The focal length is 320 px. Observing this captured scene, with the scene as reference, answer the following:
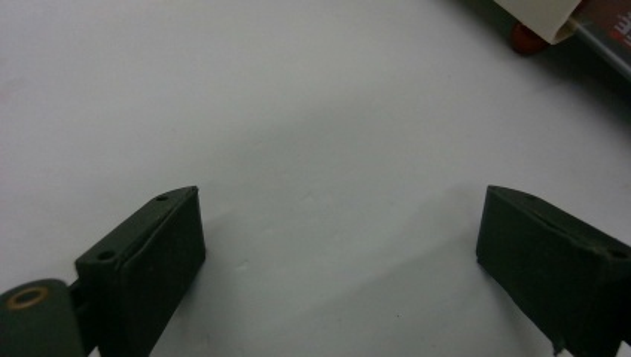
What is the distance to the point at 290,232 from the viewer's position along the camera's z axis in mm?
109

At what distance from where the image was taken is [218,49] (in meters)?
0.148

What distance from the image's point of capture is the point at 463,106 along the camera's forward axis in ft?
0.443

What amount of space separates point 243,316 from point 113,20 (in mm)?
153

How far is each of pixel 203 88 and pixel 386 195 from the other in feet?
0.289

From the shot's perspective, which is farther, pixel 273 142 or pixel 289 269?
pixel 273 142

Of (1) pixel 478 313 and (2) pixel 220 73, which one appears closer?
(1) pixel 478 313

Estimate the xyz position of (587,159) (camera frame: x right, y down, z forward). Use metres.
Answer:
(0.104, -0.007, 0.123)

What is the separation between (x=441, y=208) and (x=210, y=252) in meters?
0.080

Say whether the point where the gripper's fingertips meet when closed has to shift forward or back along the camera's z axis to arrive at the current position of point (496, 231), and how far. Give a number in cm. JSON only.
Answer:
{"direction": "back", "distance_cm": 3.2}

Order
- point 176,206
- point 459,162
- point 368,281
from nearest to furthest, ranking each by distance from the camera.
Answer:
point 176,206 < point 368,281 < point 459,162

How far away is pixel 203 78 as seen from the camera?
0.458 ft

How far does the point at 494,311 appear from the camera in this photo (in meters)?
0.098

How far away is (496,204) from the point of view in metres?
0.081

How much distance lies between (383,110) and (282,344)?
0.308 ft

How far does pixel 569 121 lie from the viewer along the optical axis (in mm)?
132

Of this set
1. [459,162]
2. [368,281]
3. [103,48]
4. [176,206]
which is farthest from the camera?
[103,48]

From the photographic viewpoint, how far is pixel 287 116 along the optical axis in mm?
131

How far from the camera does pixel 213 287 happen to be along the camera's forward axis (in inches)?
3.93

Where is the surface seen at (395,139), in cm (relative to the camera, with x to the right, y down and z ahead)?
(3.1, -1.6, 12.7)

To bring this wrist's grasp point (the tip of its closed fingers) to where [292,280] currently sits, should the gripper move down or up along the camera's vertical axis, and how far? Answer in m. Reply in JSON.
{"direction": "down", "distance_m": 0.024}

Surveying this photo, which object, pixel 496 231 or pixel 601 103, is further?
pixel 601 103

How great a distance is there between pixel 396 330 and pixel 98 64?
0.160m

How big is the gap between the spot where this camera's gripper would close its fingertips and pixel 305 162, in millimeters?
20

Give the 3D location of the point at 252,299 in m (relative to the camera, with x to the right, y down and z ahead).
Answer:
(-0.019, 0.037, 0.098)

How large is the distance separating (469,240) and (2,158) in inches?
6.70

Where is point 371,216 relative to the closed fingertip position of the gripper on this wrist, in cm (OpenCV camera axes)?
(1.0, 0.6, -0.2)
